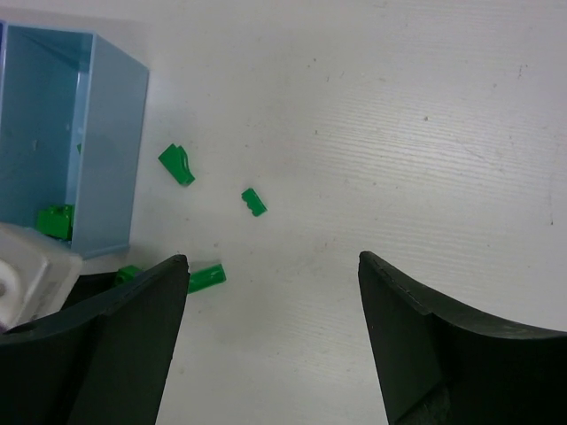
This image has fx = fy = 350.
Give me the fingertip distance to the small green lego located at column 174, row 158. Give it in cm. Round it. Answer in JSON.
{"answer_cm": 18}

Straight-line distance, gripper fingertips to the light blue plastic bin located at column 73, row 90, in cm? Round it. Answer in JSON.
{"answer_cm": 28}

